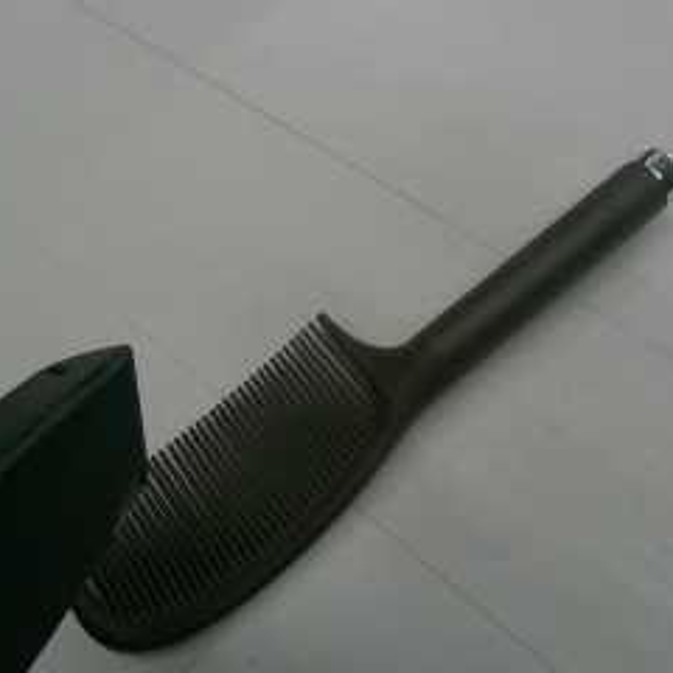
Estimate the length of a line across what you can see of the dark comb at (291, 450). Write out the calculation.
Real span ≈ 21.2 cm
Edges: (84, 626), (634, 160)
Apparent span = √((634 − 84)² + (626 − 160)²) = 721 px
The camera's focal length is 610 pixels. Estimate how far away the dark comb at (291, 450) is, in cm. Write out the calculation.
Distance = focal length × real span / apparent span = 610 × 21.2 / 721 = 17.9 cm
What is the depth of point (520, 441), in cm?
17.6
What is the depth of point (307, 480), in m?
0.17
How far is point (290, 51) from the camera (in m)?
0.25
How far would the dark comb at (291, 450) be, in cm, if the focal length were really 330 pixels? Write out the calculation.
Distance = focal length × real span / apparent span = 330 × 21.2 / 721 = 9.7 cm
